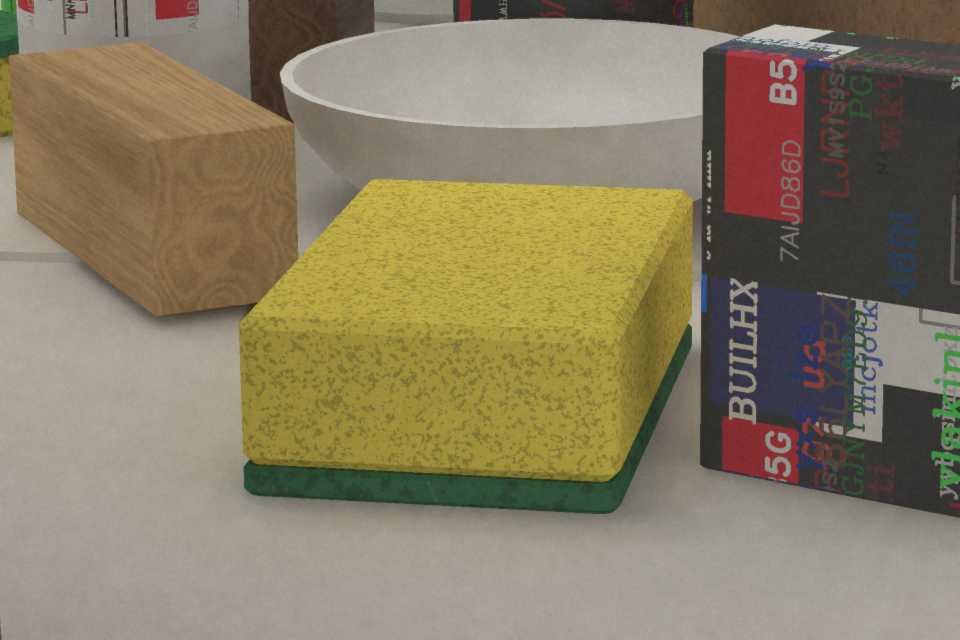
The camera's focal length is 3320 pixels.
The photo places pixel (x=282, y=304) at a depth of 25 inches.
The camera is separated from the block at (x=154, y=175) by 29 inches.
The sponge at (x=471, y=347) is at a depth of 24 inches.
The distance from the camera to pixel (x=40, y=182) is 32 inches.
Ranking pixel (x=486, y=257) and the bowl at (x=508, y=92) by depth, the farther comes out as the bowl at (x=508, y=92).
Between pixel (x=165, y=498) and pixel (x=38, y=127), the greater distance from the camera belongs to pixel (x=38, y=127).
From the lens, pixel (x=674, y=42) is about 34 inches away.
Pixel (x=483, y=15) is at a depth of 35 inches.
